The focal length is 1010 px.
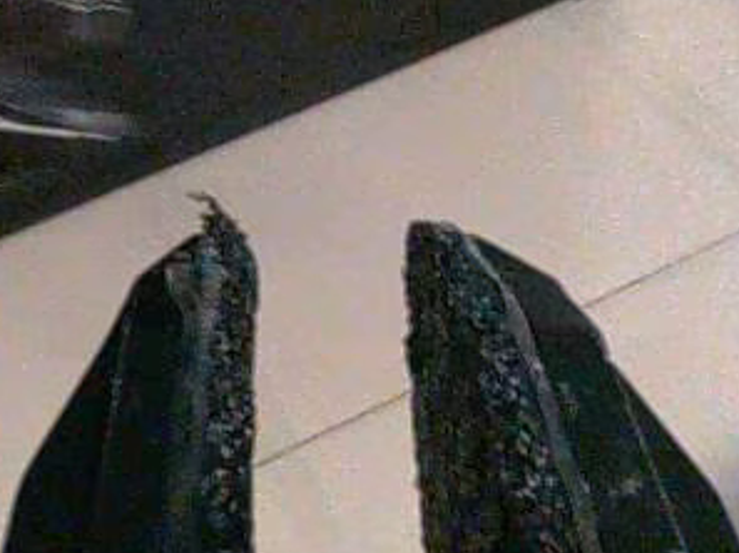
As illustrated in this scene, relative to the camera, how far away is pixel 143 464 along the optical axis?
3.00 inches

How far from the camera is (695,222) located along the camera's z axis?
101.3 cm

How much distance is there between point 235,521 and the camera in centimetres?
7.6

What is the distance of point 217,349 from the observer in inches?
3.38

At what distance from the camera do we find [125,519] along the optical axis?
0.073 m

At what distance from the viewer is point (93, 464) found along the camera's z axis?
0.077 meters

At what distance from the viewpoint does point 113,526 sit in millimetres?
73

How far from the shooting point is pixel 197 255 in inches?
3.98

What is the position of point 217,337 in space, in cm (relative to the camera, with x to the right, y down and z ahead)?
(-1.3, 0.5, 8.7)

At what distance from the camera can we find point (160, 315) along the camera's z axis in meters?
0.089

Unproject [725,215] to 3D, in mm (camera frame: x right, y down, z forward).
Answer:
(340, -63, 1013)
